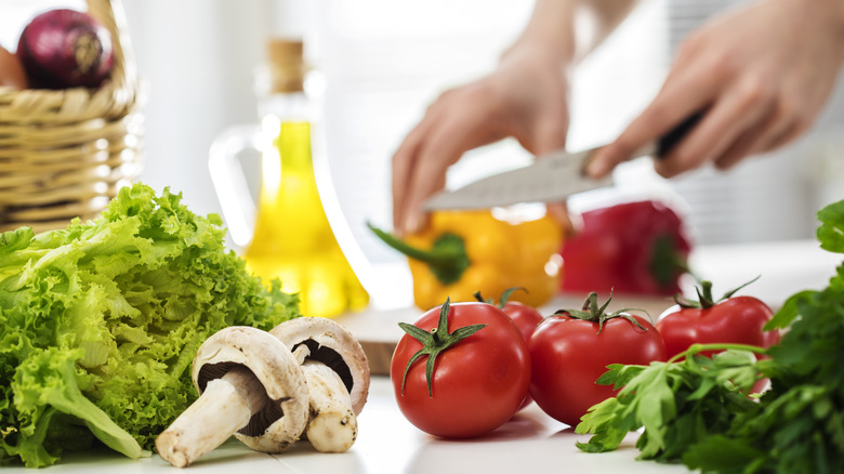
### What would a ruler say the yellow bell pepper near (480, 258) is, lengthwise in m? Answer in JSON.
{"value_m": 0.131}

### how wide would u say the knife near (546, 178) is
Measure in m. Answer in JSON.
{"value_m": 0.029}

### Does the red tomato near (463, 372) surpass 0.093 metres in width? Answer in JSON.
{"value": false}

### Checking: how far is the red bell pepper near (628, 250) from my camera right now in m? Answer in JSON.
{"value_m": 1.113}

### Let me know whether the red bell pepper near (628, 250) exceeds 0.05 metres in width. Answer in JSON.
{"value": true}

